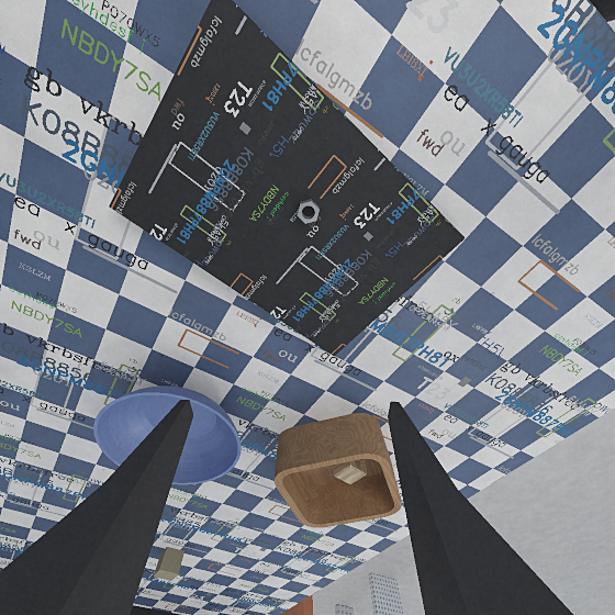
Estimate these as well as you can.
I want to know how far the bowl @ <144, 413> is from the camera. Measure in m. Approx. 0.317 metres
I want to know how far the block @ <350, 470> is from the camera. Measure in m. Approx. 0.328 metres
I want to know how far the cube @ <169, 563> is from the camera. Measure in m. Approx. 0.458 metres
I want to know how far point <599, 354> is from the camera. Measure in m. Approx. 0.287 metres
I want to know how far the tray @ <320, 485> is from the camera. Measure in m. Approx. 0.385 metres
